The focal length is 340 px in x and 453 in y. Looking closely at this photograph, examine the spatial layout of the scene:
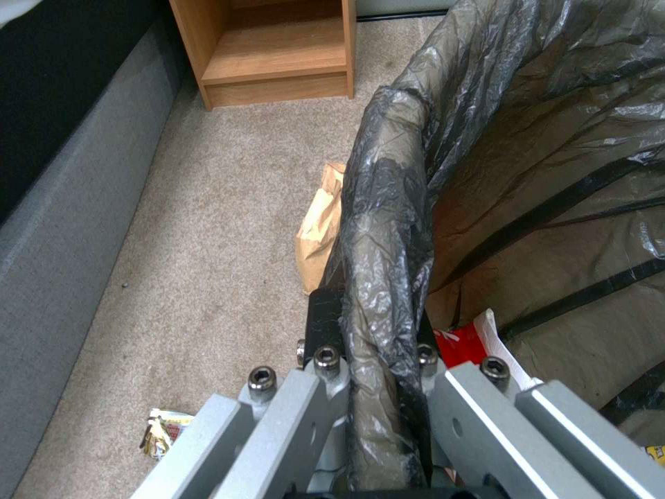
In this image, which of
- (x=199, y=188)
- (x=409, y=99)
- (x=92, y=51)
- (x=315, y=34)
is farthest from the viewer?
(x=315, y=34)

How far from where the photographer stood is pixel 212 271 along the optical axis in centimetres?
61.3

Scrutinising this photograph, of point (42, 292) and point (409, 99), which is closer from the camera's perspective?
point (409, 99)

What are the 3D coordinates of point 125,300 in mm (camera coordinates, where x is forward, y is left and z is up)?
(602, 371, -64)

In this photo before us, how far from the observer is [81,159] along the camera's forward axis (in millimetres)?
563

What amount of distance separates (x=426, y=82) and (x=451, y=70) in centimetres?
1.6

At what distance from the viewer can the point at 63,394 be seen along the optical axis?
0.527 m

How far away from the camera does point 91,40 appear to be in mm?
574

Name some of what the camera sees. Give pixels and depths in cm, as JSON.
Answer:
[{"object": "small wrapper", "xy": [163, 430], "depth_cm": 43.6}]

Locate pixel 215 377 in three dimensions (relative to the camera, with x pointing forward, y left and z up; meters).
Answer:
(0.516, 0.179, -0.143)

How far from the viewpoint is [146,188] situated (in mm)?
739

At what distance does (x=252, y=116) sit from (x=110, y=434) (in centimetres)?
57.6

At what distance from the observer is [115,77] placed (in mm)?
649

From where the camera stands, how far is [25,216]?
1.564 ft

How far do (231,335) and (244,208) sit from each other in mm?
214

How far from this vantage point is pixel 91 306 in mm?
582

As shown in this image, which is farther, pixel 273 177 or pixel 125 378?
pixel 273 177
